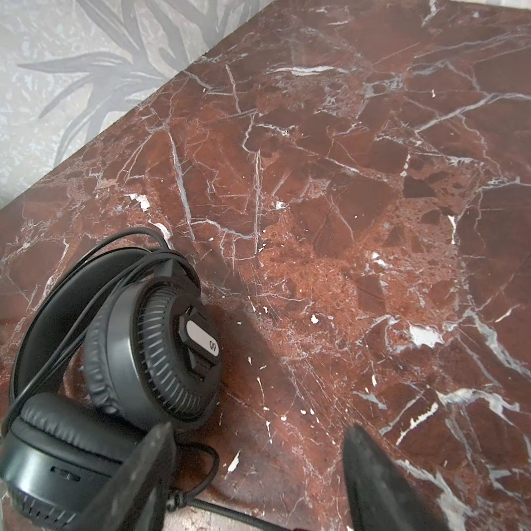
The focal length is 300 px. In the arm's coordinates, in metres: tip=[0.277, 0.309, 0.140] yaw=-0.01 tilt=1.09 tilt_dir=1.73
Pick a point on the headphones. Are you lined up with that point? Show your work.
Headphones: pixel (124, 306)
Spot straight below the gripper: (309, 461)
Gap right in the image ≈ -0.089 m
Gap up in the image ≈ 0.071 m
Image right, in the arm's axes = (cos(yaw), sin(yaw)) = (cos(-0.01), sin(-0.01)) = (1.000, -0.010)
Image up, in the arm's axes = (-sin(yaw), cos(yaw)) = (0.010, 1.000)
Move = gap right × image right + gap up × image up = -0.089 × (1.000, -0.010) + 0.071 × (0.010, 1.000) = (-0.088, 0.072) m
Target = tip + move = (0.277, 0.309) + (-0.088, 0.072) = (0.189, 0.381) m
Distance to move = √((-0.088)² + 0.072²) = 0.114 m
Lined up (within 0.02 m)? 0.114 ≥ 0.02, so no
